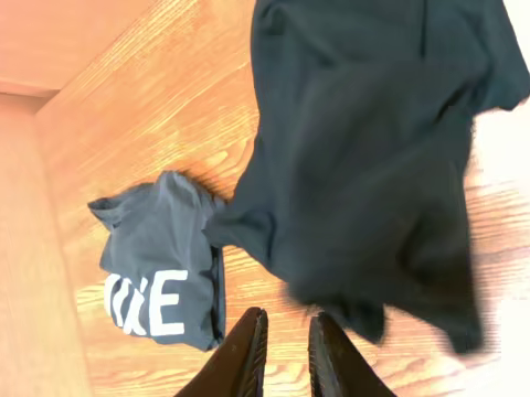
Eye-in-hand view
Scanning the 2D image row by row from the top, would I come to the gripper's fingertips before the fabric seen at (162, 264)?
no
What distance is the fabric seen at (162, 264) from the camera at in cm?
49.3
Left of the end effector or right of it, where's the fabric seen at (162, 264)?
left
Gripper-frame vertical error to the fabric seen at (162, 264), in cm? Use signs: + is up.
-22.4
